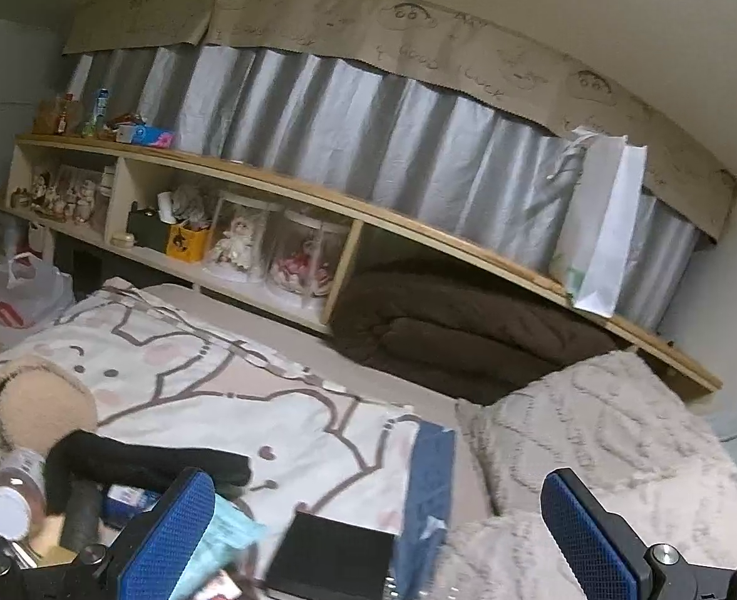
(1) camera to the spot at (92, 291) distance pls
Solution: 993 mm
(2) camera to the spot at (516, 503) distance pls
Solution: 467 mm
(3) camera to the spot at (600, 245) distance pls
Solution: 671 mm
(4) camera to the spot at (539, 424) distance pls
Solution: 565 mm
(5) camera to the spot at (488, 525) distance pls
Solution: 388 mm
